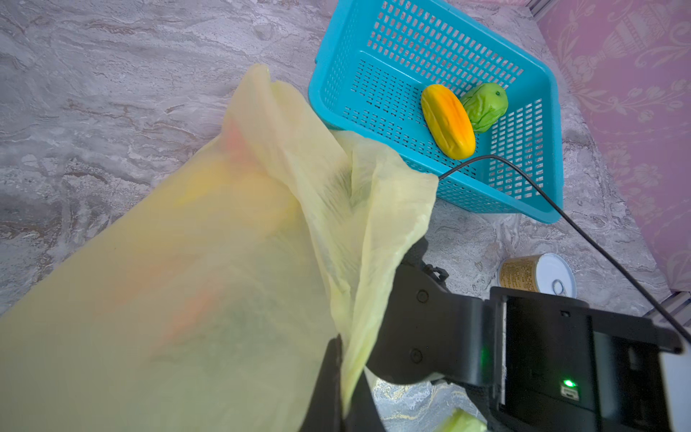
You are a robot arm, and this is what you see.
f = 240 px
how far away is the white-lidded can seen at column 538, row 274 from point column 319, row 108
~0.358 meters
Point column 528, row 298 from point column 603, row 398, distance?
~0.052 meters
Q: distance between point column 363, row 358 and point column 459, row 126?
~0.391 meters
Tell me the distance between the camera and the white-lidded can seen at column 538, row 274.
~0.336 meters
